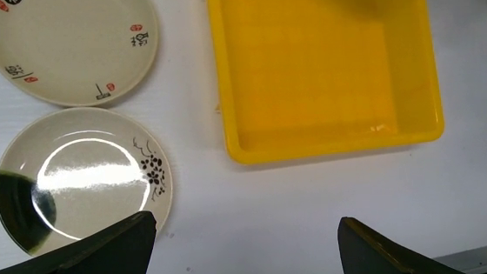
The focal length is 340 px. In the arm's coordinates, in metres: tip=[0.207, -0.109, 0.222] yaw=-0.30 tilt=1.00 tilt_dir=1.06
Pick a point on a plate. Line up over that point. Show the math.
Plate: at (85, 167)
Going straight down, the gripper lands at: (190, 215)
Offset right in the image: about -0.101 m
Offset up in the image: about 0.045 m
Image right, in the arm's axes = (cos(yaw), sin(yaw)) = (cos(-0.30), sin(-0.30)) = (0.955, -0.296)
Image up, in the arm's axes = (-sin(yaw), cos(yaw)) = (0.296, 0.955)
Move = offset right * image right + offset up * image up = -0.101 * (0.955, -0.296) + 0.045 * (0.296, 0.955) = (-0.083, 0.073) m
New position = tip + move = (0.207, -0.109) + (-0.083, 0.073) = (0.124, -0.036) m
Distance to move = sqrt((-0.083)^2 + 0.073^2) = 0.111 m
Already lined up (within 0.02 m)? 0.111 >= 0.02, so no
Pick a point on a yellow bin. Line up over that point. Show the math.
Yellow bin: at (326, 67)
Going straight down, the gripper lands at: (190, 215)
Offset right in the image: about 0.153 m
Offset up in the image: about 0.175 m
Image right, in the arm's axes = (cos(yaw), sin(yaw)) = (cos(-0.30), sin(-0.30)) = (0.955, -0.296)
Image up, in the arm's axes = (-sin(yaw), cos(yaw)) = (0.296, 0.955)
Move = offset right * image right + offset up * image up = 0.153 * (0.955, -0.296) + 0.175 * (0.296, 0.955) = (0.198, 0.122) m
New position = tip + move = (0.207, -0.109) + (0.198, 0.122) = (0.405, 0.013) m
Distance to move = sqrt(0.198^2 + 0.122^2) = 0.233 m
Already lined up (within 0.02 m)? 0.233 >= 0.02, so no
